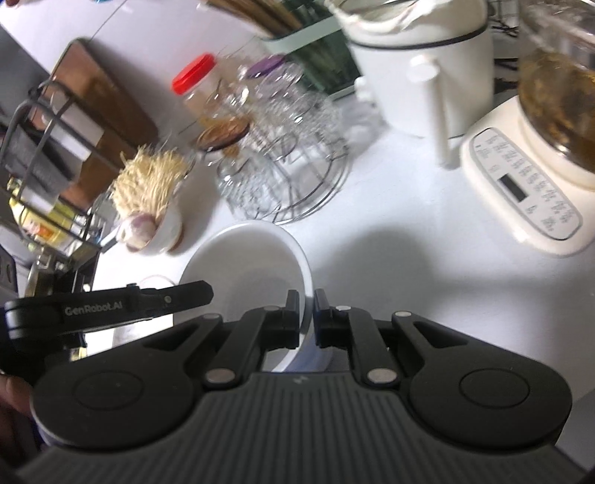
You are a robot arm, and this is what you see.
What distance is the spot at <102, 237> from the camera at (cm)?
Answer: The depth at the spot at <102, 237> is 58.8 cm.
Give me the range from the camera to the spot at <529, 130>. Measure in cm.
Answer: The distance from the camera to the spot at <529, 130> is 18.2 cm.
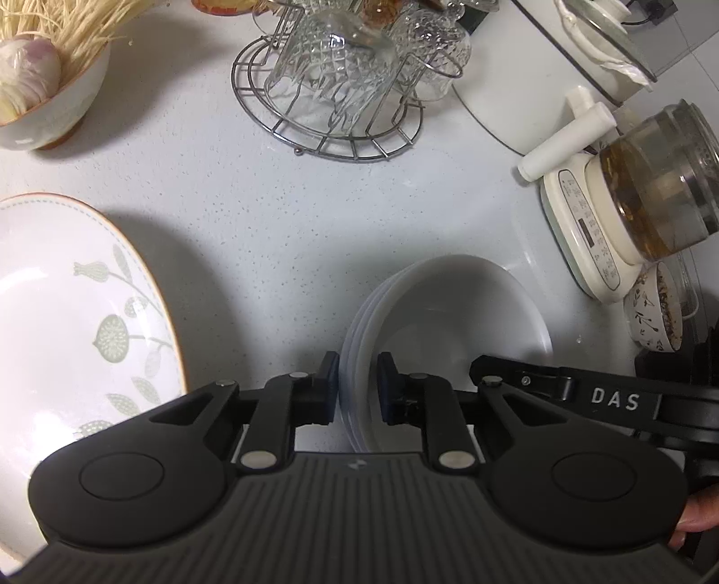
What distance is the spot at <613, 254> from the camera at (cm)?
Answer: The depth at the spot at <613, 254> is 30.0 cm.
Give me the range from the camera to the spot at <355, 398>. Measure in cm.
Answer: The distance from the camera to the spot at <355, 398> is 13.0 cm.
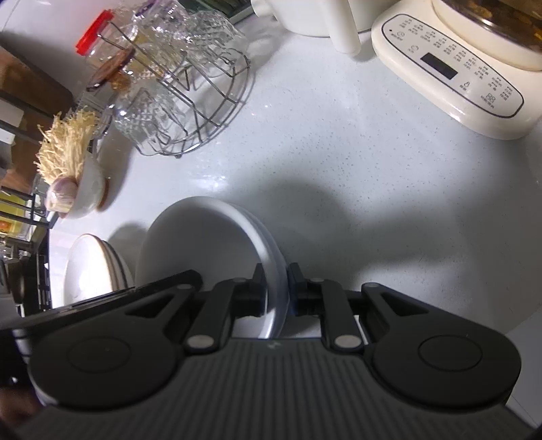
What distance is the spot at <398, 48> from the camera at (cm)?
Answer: The depth at the spot at <398, 48> is 15.7 cm.
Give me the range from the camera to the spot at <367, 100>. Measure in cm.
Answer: The distance from the camera to the spot at <367, 100> is 19.7 cm.
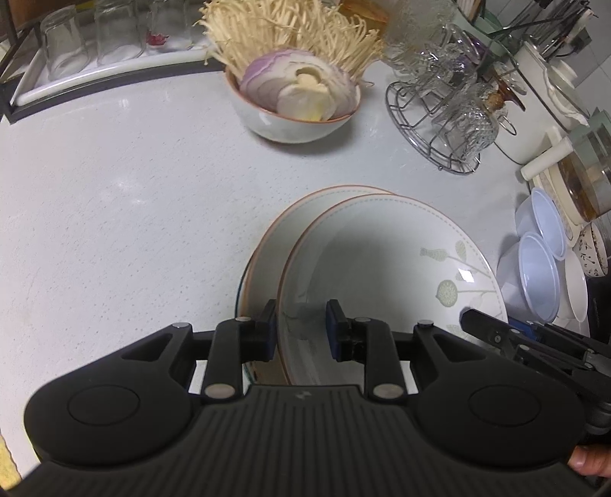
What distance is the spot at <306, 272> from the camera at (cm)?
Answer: The depth at the spot at <306, 272> is 16.5 cm.
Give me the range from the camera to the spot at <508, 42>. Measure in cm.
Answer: The distance from the camera to the spot at <508, 42> is 33.3 cm.
